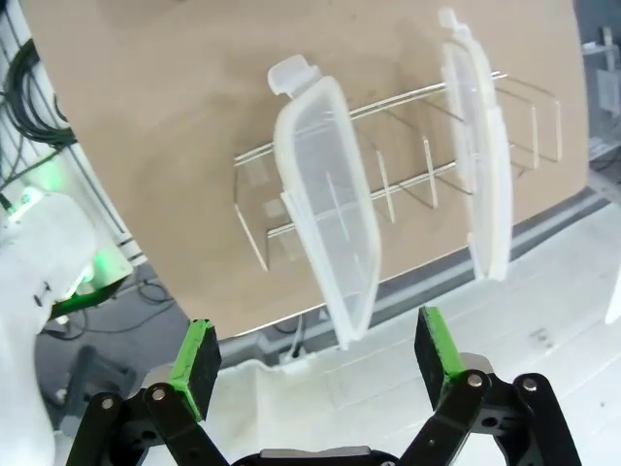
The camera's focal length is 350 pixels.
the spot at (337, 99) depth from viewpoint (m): 0.273
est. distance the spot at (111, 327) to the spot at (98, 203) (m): 1.280
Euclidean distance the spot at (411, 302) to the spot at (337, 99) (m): 1.449
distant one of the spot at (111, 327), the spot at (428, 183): spot at (111, 327)
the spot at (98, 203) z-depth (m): 0.464
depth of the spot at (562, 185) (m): 0.412
